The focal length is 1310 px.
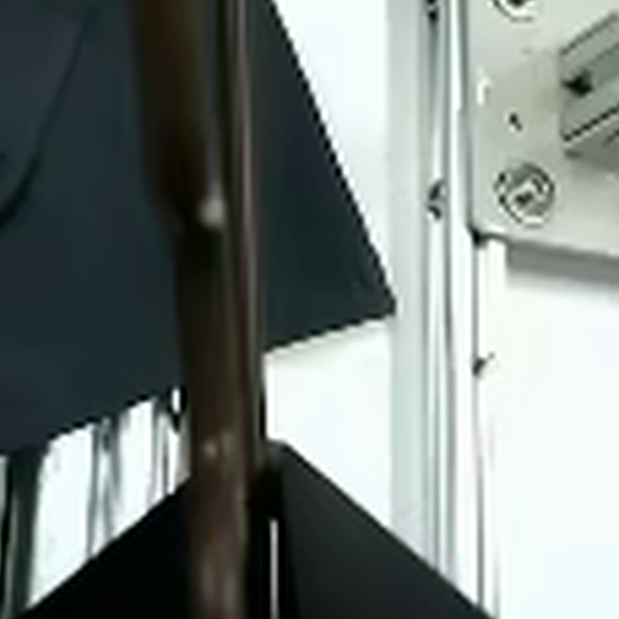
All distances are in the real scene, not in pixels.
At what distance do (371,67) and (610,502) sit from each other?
0.506 ft

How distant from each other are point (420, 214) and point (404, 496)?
0.09 m

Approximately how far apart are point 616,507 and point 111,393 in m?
0.17

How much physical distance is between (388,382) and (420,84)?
99mm

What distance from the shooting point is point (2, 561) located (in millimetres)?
324

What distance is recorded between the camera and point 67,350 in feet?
1.13

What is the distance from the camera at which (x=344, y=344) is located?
0.38 meters

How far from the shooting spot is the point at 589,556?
40.3cm

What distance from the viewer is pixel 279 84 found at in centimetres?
39.1

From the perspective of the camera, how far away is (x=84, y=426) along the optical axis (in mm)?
341

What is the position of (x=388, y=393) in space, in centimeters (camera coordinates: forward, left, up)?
(38.4, -2.3, -2.5)

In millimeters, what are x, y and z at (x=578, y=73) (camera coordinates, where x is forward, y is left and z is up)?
(413, -83, 74)

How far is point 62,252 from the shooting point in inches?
13.73

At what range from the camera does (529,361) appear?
409 mm

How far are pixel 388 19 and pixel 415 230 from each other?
2.78 inches

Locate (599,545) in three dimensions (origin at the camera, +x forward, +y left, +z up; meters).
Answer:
(0.406, -0.088, -0.072)

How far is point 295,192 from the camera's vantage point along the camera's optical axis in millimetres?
383

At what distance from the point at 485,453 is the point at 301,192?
94 millimetres
